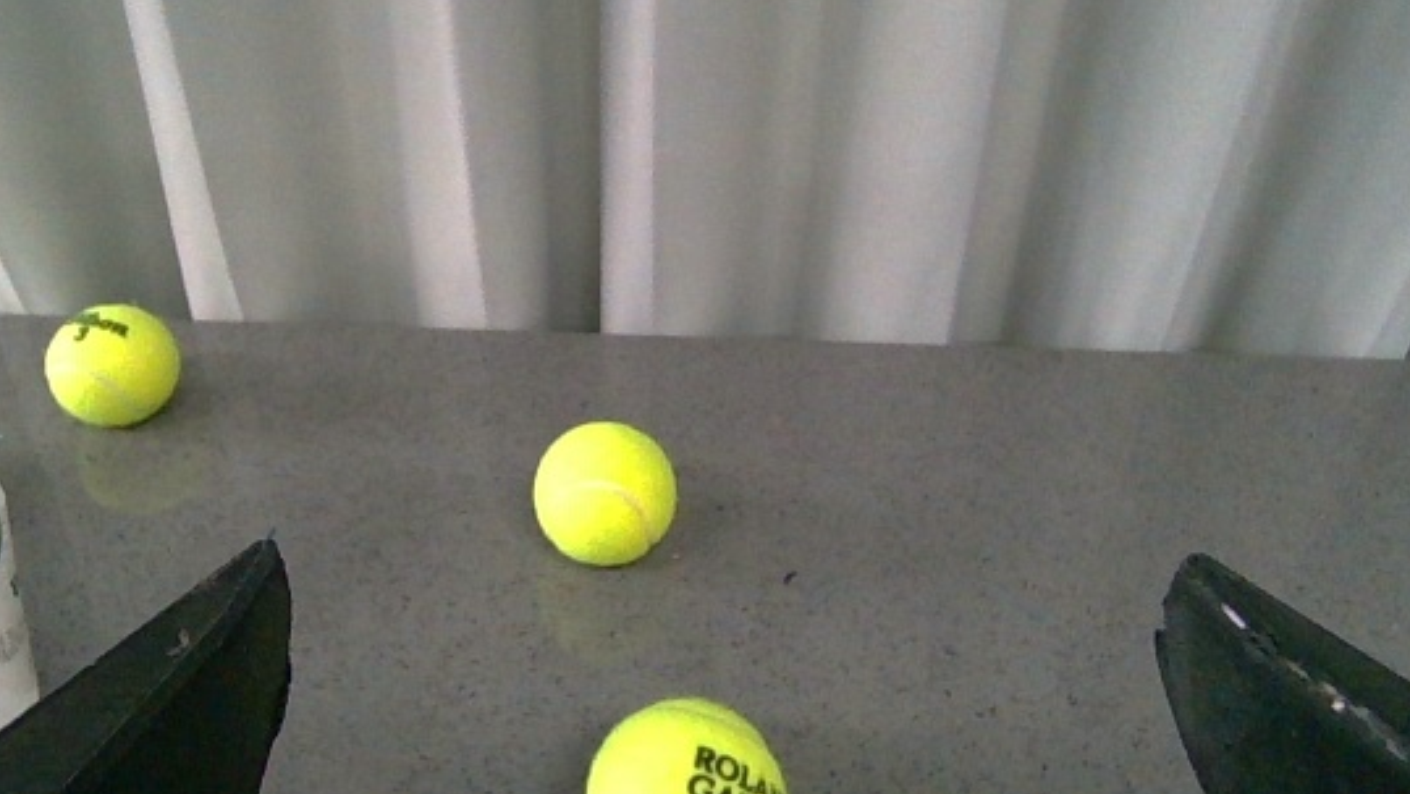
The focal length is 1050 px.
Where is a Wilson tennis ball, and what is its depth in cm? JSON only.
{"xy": [111, 357], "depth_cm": 57.5}
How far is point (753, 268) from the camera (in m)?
0.704
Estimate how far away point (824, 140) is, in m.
0.658
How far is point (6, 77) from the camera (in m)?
0.641
